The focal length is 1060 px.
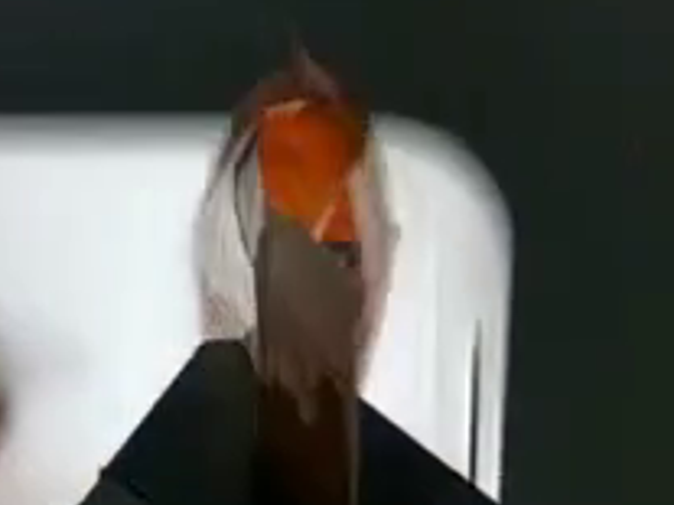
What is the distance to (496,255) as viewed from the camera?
19.9cm

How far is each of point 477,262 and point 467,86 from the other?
81 mm

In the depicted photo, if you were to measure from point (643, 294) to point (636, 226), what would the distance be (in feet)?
0.057

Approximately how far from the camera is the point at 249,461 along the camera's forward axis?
7.7 centimetres

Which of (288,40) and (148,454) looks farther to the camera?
(288,40)

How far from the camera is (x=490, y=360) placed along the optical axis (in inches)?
8.05

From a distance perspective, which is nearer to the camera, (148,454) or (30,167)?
(148,454)

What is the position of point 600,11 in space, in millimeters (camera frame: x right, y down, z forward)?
(61, -57, 260)

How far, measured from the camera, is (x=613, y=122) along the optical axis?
267 mm

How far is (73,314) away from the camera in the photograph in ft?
0.921

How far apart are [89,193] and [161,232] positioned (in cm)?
2.2

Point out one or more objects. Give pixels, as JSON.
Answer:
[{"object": "red-orange sachet", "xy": [307, 272]}]

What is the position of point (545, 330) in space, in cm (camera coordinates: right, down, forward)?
(5.1, 1.9, 28.1)

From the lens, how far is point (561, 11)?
0.261m

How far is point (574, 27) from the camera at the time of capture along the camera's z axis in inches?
10.30

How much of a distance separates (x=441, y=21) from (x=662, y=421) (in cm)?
11.6

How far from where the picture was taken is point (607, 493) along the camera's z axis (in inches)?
11.44
